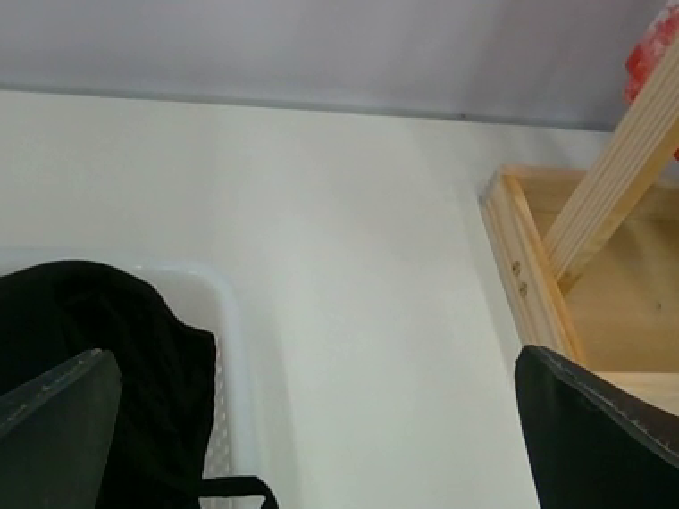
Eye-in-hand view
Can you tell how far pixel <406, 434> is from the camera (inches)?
20 inches.
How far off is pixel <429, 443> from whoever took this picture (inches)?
20 inches.
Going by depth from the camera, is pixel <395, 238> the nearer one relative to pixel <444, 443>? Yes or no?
No.
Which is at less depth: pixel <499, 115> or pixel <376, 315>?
Pixel <376, 315>.
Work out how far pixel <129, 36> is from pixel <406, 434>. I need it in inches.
18 inches.
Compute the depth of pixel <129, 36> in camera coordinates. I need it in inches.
26 inches.
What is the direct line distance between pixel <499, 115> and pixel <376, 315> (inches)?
13 inches.
